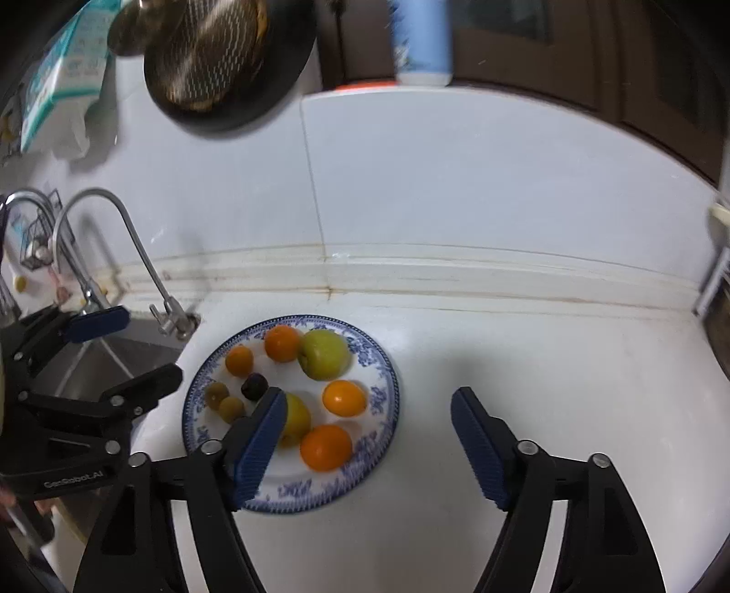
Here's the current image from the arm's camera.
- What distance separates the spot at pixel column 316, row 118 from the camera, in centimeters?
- Roughly 23.5cm from the viewpoint.
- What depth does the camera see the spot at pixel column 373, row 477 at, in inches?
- Close to 7.8in.
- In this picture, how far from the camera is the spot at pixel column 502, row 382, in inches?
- Depth: 9.9in.
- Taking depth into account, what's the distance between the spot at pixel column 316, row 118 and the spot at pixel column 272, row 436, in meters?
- The distance is about 0.286m.
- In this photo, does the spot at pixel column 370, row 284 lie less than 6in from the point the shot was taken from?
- no
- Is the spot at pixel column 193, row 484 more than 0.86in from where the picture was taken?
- yes
